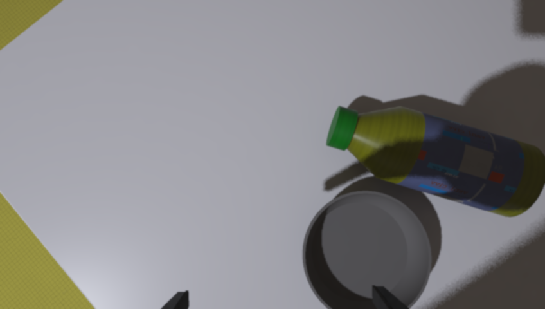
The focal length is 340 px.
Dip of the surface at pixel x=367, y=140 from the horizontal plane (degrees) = 35 deg
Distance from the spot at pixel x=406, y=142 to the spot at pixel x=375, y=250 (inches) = 3.5 inches
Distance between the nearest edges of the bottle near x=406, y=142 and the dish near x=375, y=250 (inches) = 0.4 inches
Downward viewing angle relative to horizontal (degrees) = 83 deg
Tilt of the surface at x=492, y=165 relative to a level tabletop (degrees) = 4 deg
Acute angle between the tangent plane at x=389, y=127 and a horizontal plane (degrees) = 29 deg
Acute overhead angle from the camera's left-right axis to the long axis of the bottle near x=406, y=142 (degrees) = 17 deg
